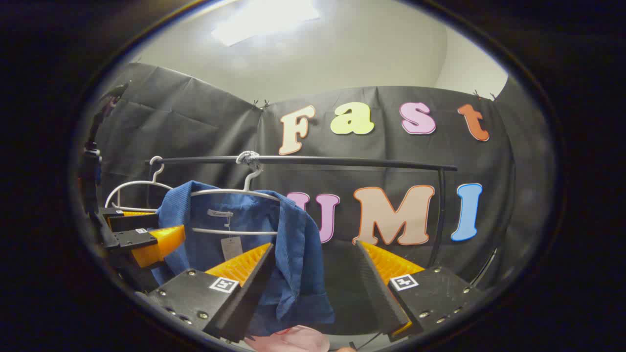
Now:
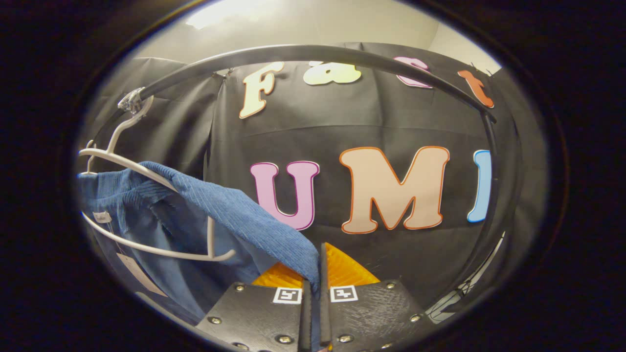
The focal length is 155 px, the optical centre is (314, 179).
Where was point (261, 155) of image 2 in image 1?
[297, 186]
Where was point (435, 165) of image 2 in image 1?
[422, 199]
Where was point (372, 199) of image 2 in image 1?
[375, 222]
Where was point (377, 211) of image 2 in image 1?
[378, 231]
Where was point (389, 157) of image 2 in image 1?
[388, 194]
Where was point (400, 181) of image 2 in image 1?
[395, 210]
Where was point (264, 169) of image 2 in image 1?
[298, 197]
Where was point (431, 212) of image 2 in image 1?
[419, 232]
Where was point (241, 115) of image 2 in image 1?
[281, 152]
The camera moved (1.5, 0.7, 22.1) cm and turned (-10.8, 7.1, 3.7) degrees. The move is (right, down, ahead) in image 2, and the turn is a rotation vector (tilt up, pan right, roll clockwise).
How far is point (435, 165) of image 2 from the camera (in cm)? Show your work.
Match in image 1: (422, 199)
Lens distortion: too large to triangulate
Estimated depth ≈ 36.4 cm
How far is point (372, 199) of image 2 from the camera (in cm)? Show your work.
Match in image 1: (375, 222)
Lens distortion: too large to triangulate
Estimated depth ≈ 43.6 cm
